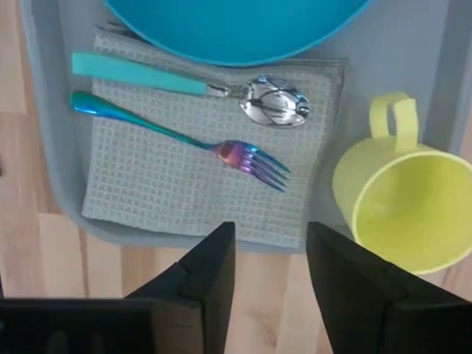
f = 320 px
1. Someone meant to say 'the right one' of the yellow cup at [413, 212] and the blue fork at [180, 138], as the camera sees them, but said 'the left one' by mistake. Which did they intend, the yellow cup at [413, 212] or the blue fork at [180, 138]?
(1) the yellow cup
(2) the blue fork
(1)
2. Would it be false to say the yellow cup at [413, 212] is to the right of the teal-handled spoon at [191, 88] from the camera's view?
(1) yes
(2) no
(2)
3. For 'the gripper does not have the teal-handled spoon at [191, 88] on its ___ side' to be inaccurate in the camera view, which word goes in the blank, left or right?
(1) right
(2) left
(2)
